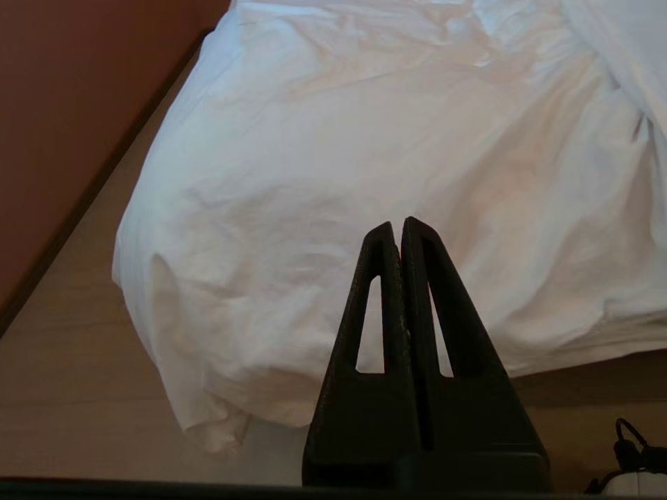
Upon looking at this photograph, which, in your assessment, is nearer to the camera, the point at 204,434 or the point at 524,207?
the point at 524,207

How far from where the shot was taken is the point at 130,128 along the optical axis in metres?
1.80

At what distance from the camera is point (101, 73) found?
1671mm

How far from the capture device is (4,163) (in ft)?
4.10

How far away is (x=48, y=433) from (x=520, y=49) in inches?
43.15

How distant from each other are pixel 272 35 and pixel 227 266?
28.9 cm

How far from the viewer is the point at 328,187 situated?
37.1 cm

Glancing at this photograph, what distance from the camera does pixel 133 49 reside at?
1874mm

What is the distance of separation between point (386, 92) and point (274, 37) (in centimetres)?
19.1

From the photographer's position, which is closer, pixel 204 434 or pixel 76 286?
pixel 204 434

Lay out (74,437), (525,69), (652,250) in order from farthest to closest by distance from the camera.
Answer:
(74,437) > (525,69) > (652,250)

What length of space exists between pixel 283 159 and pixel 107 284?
1.00m

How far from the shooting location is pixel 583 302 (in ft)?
1.01

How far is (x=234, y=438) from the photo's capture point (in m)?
0.52

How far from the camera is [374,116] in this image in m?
0.39

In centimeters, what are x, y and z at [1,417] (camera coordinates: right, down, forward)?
(-71.6, 36.3, 99.8)

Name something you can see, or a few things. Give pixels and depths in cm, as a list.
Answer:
- floor [52, 389]: 102.1 cm

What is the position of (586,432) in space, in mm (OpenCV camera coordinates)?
(394, 283, 667)
